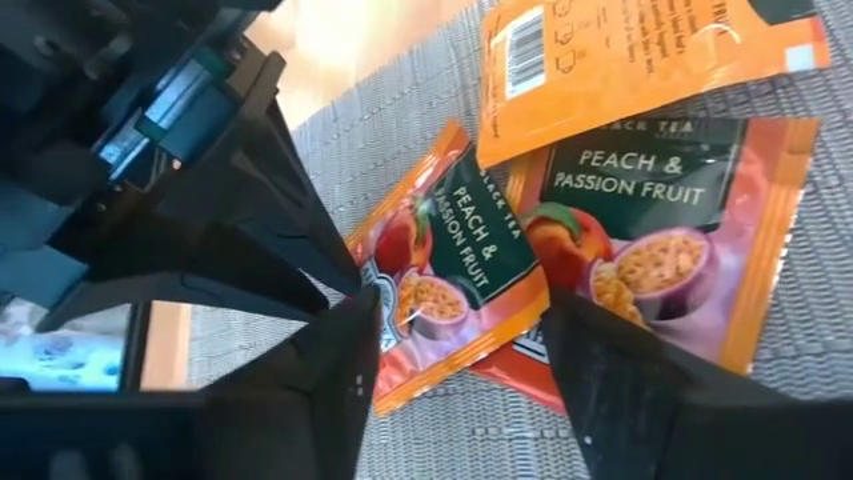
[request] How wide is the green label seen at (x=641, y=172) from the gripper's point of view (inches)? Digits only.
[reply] 1.1
